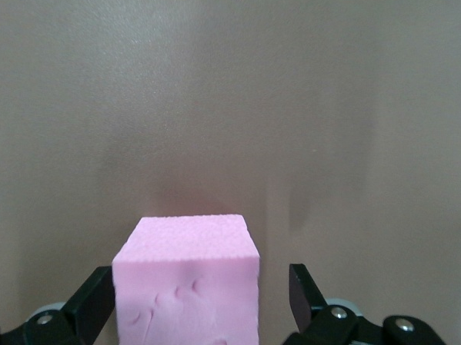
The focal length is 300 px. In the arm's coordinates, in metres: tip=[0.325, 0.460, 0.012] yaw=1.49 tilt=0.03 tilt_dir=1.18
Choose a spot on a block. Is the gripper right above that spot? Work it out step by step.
Block: pixel (186, 280)
Where the gripper would land: (201, 270)
Offset right in the picture ≈ -0.005 m
Offset up in the picture ≈ 0.019 m, ignoring height (the point only appears below the landing spot because of the viewpoint)
Picture right, in the arm's axes = (cos(yaw), sin(yaw)) = (cos(1.49), sin(1.49)) = (0.081, 0.997)
Picture up, in the arm's axes = (-sin(yaw), cos(yaw)) = (-0.997, 0.081)
Move = offset right × picture right + offset up × picture up = -0.005 × (0.081, 0.997) + 0.019 × (-0.997, 0.081) = (-0.019, -0.003) m
Target = tip + move = (0.325, 0.460) + (-0.019, -0.003) = (0.306, 0.457) m
Distance to move = √((-0.019)² + (-0.003)²) = 0.019 m
Lined up (within 0.02 m)? 0.019 < 0.02, so yes
